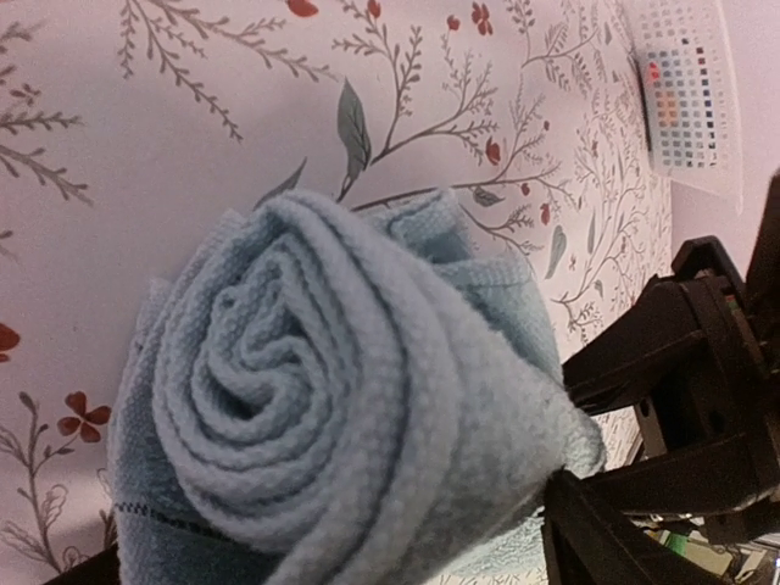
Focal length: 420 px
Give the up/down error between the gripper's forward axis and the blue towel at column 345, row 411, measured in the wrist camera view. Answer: Up: 1.6 inches.
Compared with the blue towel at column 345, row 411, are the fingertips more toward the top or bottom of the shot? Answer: Bottom.
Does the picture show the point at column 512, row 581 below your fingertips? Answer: Yes.
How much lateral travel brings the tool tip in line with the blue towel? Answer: Left: 0.3 inches.
